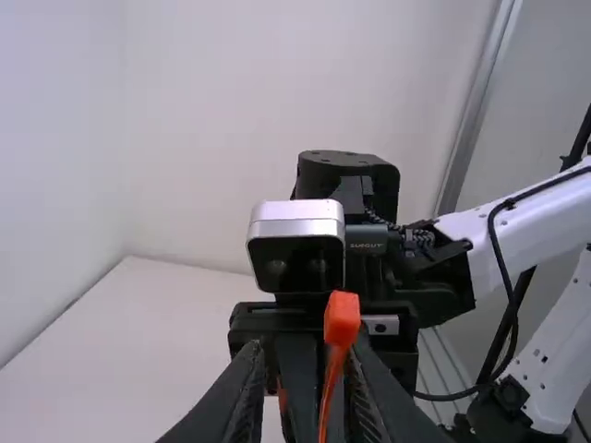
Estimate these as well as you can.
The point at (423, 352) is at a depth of 71.9 cm.
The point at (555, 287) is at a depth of 57.7 cm.
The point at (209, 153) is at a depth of 86.3 cm.
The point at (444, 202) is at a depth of 86.8 cm.
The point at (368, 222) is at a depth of 16.8 cm.
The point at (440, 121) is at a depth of 82.7 cm.
